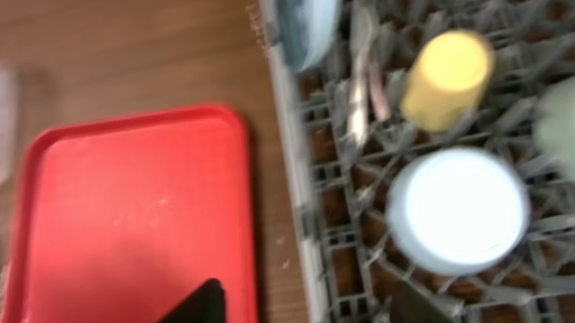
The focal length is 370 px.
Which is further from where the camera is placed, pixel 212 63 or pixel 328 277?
pixel 212 63

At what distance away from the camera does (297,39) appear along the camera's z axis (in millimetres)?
377

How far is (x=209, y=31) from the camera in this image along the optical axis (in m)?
0.496

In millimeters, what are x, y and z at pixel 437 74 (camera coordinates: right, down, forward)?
(127, -73, 300)

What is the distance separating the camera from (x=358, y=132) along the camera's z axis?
0.383 meters

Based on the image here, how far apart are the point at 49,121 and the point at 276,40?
1.154 feet

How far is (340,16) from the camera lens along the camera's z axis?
43.7cm

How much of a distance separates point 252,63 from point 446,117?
0.828ft

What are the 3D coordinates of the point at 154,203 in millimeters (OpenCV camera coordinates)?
(-159, 51, 444)

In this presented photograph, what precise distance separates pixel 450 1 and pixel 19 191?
0.584 m

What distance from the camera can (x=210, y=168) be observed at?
44.3 cm

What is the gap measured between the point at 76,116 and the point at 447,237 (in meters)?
0.481

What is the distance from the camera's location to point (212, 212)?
1.403 feet

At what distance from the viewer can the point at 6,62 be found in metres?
0.551

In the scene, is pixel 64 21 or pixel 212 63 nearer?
pixel 212 63

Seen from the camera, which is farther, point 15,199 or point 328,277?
point 15,199

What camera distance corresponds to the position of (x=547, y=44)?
374mm

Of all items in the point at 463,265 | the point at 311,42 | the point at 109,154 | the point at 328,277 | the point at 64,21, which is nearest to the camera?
the point at 463,265

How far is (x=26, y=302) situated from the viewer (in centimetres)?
44.3

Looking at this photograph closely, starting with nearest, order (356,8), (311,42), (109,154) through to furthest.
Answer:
(311,42), (356,8), (109,154)

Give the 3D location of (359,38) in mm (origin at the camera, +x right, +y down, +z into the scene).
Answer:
(80, -134, 395)

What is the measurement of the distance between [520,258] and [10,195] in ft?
1.994

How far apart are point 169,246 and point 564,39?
0.454 meters
